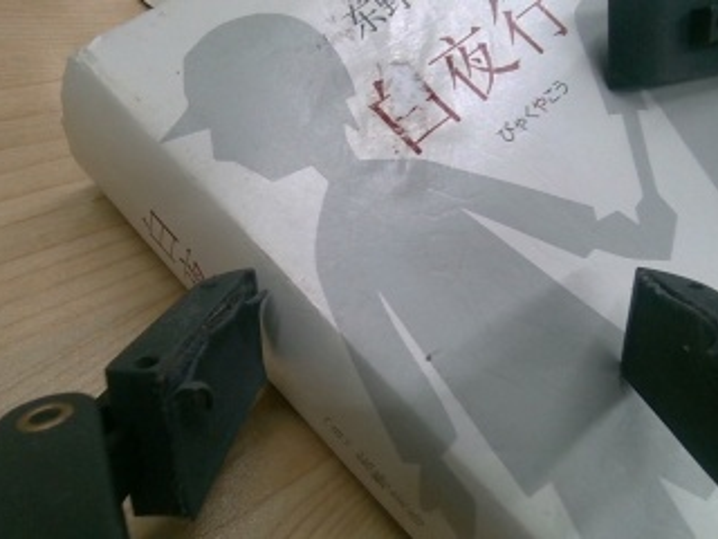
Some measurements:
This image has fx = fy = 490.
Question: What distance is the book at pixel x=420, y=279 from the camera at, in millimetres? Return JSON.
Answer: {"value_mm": 89}

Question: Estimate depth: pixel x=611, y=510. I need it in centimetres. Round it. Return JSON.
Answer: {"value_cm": 8}

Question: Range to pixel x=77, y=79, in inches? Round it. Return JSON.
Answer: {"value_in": 4}

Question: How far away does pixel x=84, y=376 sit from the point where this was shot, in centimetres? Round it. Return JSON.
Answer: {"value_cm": 11}

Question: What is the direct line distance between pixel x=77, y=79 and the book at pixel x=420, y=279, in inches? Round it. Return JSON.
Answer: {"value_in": 3}

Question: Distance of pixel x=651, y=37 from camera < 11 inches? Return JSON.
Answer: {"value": true}

